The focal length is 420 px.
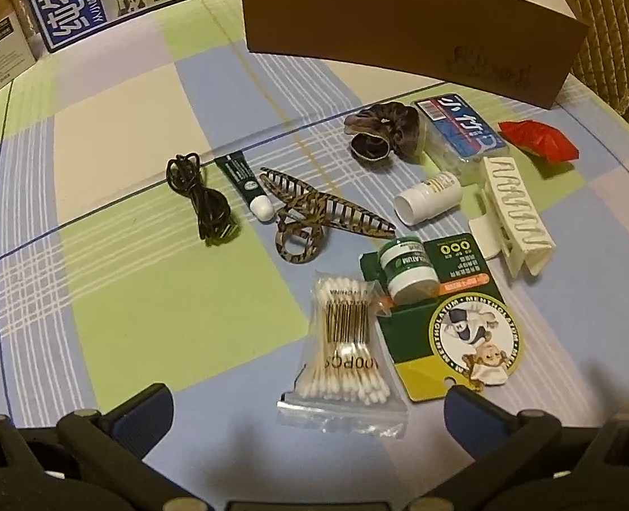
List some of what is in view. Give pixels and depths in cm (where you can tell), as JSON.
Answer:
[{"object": "small jar", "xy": [410, 271], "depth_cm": 25.3}, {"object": "black cable", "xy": [202, 196]}, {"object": "green tube", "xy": [244, 182], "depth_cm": 32.1}, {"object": "red packet", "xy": [539, 138], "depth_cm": 32.9}, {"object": "brown open box", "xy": [401, 13], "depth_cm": 35.7}, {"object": "white pill bottle", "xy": [426, 196], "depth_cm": 29.3}]

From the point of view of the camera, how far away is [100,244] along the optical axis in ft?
0.99

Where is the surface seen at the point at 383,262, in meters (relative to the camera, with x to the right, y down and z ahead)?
(0.045, 0.004, 0.271)

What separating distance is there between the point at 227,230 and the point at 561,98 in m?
0.41

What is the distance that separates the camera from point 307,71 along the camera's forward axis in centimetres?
41.5

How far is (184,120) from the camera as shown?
0.38 meters

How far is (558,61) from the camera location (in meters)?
0.34

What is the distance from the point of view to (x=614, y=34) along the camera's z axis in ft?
2.10

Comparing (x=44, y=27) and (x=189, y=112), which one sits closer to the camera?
(x=189, y=112)

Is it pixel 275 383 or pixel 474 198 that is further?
pixel 474 198

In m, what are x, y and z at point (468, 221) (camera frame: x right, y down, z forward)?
(0.120, -0.028, 0.314)

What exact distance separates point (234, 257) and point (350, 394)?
13.0 centimetres

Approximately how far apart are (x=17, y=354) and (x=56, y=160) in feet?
0.65

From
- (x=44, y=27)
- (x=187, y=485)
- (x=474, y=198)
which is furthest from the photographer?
(x=44, y=27)

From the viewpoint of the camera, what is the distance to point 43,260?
0.29 m

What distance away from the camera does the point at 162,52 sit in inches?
17.50

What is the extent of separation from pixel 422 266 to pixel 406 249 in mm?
16

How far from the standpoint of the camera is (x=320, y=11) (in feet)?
1.23
